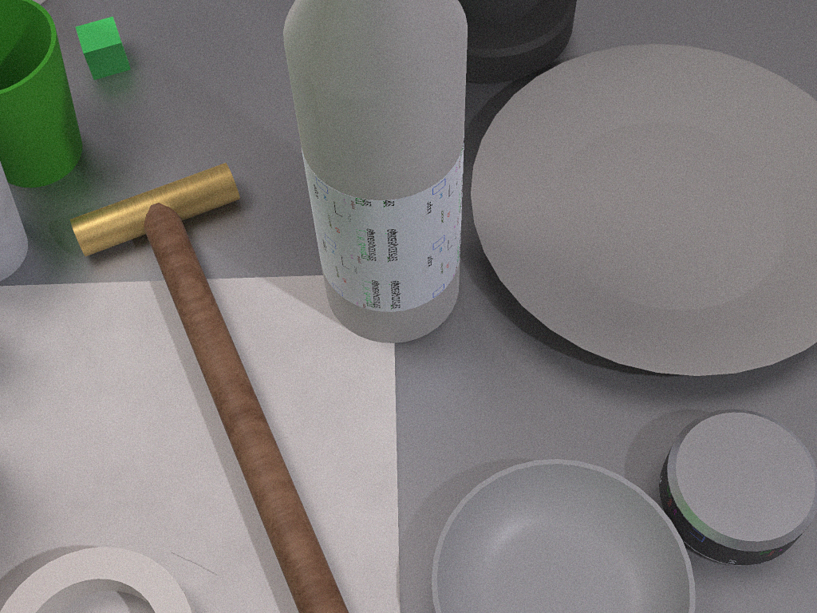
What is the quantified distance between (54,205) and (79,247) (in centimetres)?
4.2

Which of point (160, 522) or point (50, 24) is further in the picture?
point (50, 24)

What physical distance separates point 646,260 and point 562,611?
242 millimetres

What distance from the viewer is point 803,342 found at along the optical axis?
0.668 meters

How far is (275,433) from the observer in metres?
0.669

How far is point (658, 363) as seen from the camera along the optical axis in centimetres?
66.4

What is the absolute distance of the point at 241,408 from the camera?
0.650 metres

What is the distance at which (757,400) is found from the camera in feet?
2.212

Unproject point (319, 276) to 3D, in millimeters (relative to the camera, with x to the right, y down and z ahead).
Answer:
(-59, -20, 726)

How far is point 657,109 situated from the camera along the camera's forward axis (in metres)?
0.784

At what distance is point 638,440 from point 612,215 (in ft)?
0.534

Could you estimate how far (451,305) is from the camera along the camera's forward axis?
704 millimetres

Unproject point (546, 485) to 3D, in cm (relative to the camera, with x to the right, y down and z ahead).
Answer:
(8.0, 10.3, 63.1)

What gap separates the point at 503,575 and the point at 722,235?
0.277 m

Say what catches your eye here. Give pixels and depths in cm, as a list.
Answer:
- can (739, 487): 60.9 cm
- block (103, 48): 79.7 cm

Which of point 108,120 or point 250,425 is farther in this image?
point 108,120

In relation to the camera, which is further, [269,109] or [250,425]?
[269,109]

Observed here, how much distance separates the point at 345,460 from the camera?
2.162 ft
